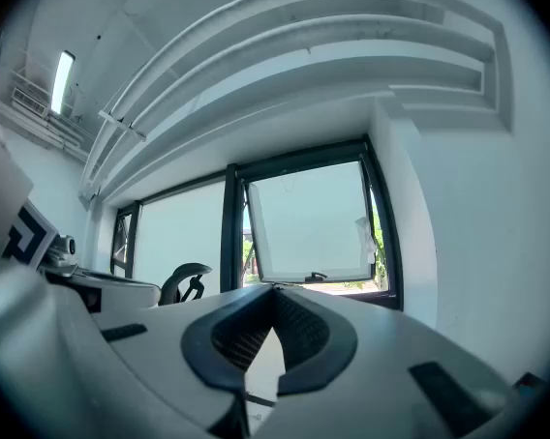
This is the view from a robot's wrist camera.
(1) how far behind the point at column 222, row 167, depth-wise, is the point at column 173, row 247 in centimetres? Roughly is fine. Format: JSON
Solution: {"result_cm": 23}
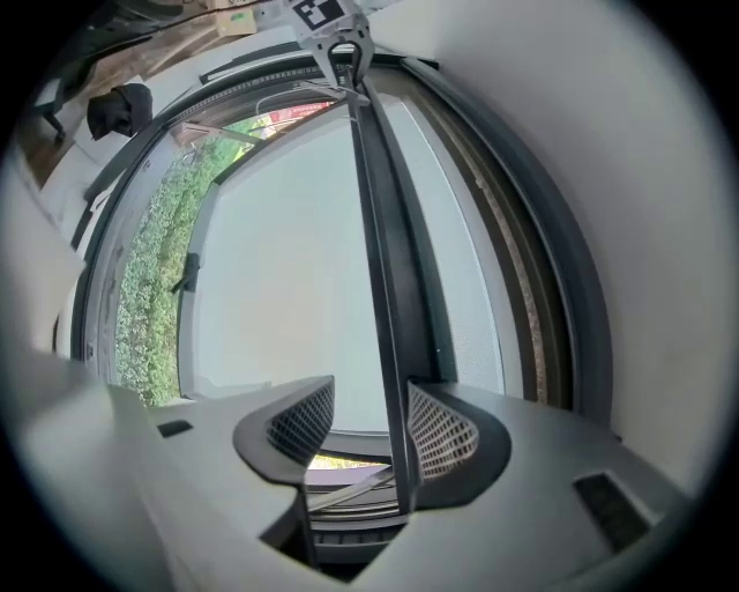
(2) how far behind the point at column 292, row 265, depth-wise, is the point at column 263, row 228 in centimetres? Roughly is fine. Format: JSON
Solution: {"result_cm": 5}
